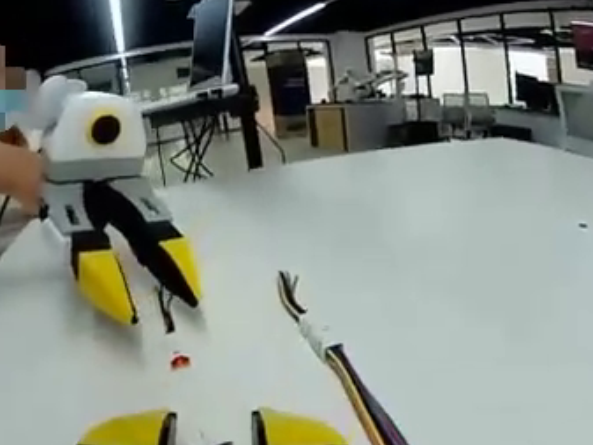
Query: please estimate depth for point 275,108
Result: 5.871m.
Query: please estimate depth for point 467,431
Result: 0.126m.
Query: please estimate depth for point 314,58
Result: 5.999m.
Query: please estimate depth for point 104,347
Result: 0.190m.
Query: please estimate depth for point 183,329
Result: 0.208m.
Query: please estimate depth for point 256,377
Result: 0.168m.
